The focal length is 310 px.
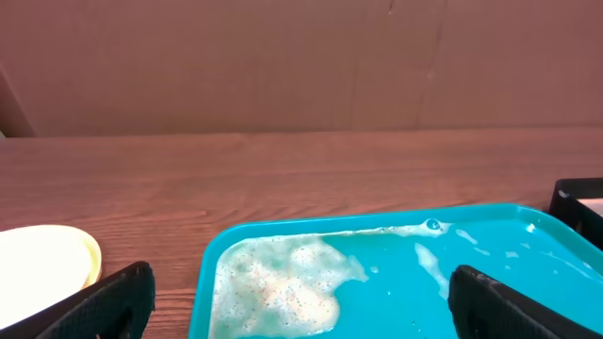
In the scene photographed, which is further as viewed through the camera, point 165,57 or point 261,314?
point 165,57

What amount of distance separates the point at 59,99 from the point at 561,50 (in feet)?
3.134

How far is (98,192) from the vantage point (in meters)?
0.427

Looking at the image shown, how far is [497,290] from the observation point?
0.247 ft

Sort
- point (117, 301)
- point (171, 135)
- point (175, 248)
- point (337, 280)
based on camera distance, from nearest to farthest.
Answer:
point (117, 301)
point (337, 280)
point (175, 248)
point (171, 135)

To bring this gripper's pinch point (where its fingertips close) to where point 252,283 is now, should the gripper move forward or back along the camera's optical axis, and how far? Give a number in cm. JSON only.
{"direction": "forward", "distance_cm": 19.4}

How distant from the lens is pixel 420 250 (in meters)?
0.335

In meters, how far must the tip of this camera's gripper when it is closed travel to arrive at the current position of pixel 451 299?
0.048

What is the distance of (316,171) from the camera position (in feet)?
1.595

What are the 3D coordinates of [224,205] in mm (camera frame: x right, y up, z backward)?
(-105, -47, -406)

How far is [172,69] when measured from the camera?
0.547m

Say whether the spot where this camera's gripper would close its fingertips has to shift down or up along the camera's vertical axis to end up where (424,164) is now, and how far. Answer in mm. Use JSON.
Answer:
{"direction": "up", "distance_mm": 44}

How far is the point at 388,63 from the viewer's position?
0.567 m

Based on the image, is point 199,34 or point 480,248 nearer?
point 480,248

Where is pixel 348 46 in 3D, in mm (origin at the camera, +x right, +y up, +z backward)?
(79, 221, -545)

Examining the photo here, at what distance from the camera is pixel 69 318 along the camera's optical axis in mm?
62

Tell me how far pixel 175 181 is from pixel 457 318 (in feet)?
1.424

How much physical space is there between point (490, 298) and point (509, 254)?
318 millimetres

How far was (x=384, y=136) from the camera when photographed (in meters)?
0.612

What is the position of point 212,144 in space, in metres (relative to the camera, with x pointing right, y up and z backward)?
(-0.169, 0.047, -0.564)

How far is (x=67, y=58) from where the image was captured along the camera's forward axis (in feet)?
1.730

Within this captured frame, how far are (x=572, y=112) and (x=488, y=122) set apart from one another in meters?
0.188

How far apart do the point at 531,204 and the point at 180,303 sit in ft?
1.495

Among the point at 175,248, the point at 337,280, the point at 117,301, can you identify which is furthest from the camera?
the point at 175,248

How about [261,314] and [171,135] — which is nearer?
[261,314]

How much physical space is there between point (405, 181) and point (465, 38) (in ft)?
1.009

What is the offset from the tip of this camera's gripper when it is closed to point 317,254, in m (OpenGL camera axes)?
(0.016, -0.056, -0.231)
